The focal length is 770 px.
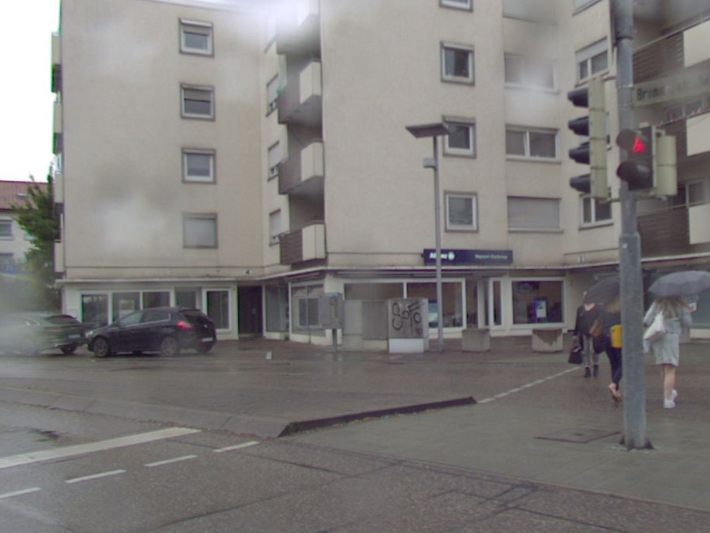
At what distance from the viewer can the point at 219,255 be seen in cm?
3468

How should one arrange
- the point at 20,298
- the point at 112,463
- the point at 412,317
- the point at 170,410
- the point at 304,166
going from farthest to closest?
the point at 20,298 > the point at 112,463 > the point at 304,166 > the point at 412,317 > the point at 170,410

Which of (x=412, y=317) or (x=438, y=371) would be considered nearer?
(x=438, y=371)

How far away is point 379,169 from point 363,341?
767 centimetres

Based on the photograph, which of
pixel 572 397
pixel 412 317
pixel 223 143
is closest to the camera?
pixel 572 397

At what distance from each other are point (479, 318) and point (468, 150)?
6257 millimetres

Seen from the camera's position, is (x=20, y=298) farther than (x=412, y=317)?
Yes

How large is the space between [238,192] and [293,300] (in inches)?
279

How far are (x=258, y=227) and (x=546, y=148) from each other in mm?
13186

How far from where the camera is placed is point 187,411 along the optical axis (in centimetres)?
957

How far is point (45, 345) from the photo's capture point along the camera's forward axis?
25988 mm

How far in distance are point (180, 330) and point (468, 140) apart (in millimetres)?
12678

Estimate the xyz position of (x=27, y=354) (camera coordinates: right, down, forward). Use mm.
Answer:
(-10544, 2788, 26265)

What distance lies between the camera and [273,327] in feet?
115

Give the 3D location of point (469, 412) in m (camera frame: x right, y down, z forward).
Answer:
(1.45, 1.80, 9.62)

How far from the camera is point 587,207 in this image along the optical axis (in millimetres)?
29498

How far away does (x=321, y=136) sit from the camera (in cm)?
3193

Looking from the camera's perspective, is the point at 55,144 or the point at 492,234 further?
the point at 55,144

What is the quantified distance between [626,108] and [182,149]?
29495 mm

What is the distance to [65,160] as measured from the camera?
32.7 metres

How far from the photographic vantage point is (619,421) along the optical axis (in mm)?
10194

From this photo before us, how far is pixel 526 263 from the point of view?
29.7 meters

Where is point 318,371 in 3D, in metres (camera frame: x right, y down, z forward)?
(-0.82, 2.38, 18.07)
